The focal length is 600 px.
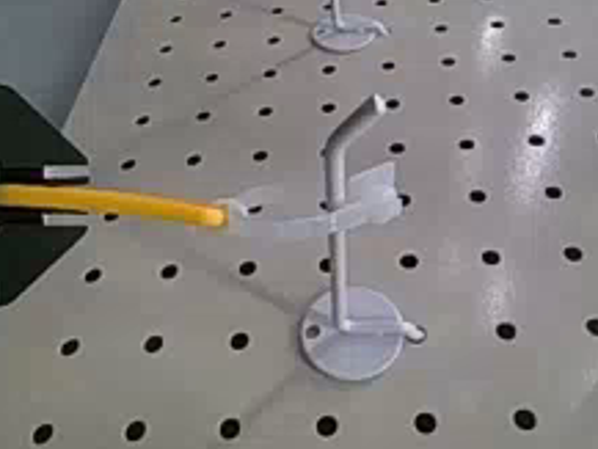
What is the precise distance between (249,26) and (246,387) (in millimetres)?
206

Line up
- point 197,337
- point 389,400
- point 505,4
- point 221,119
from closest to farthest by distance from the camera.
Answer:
1. point 389,400
2. point 197,337
3. point 221,119
4. point 505,4

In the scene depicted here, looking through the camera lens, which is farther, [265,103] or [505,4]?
[505,4]

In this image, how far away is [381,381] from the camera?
0.184 m

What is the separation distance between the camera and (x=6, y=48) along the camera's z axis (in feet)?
1.301

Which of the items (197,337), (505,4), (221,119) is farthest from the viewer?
(505,4)

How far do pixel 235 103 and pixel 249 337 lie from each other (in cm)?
12.3

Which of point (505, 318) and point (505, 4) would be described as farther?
point (505, 4)

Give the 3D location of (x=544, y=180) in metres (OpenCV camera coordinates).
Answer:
(0.096, -0.017, 0.227)

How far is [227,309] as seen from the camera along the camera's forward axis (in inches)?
8.17

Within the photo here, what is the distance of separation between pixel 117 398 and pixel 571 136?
19.8cm

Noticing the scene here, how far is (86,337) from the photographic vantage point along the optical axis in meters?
0.207

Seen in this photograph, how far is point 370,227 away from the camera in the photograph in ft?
0.729

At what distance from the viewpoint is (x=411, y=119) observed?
257 millimetres

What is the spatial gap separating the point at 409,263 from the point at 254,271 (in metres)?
0.055

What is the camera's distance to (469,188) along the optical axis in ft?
0.749

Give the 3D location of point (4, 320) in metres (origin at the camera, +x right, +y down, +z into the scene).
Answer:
(-0.103, 0.034, 0.216)

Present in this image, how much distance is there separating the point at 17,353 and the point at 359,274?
0.118 m

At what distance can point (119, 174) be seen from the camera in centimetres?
25.7

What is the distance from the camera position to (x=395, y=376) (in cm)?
18.5

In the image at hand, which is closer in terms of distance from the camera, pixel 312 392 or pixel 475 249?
pixel 312 392

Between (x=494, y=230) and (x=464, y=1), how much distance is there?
0.158 meters

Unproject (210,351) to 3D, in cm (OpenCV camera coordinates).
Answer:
(-2.8, 4.1, 19.8)
